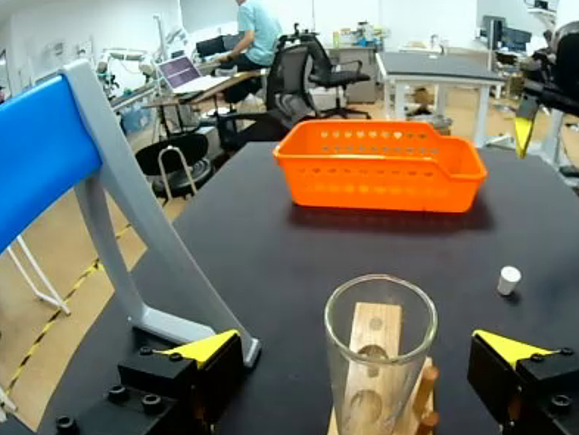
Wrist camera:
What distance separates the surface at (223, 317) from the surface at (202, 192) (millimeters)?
Roughly 354 mm.
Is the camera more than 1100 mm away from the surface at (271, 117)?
Yes.
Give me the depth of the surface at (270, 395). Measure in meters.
Depth: 0.239 m.
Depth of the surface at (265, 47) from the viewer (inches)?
Somewhere near 84.1 in.
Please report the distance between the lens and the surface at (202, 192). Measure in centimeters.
About 55.9 cm from the camera.
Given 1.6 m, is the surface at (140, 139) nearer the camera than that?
No.
